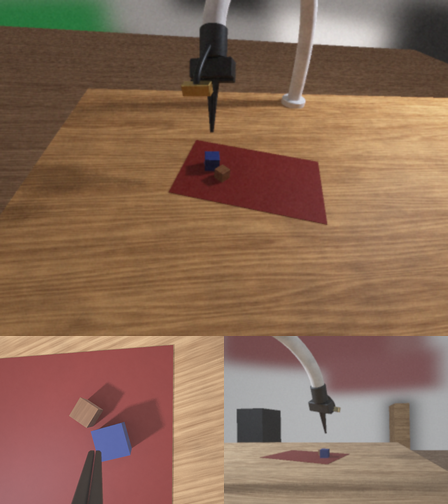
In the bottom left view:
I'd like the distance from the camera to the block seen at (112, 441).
166 millimetres

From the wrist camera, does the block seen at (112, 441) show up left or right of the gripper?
right

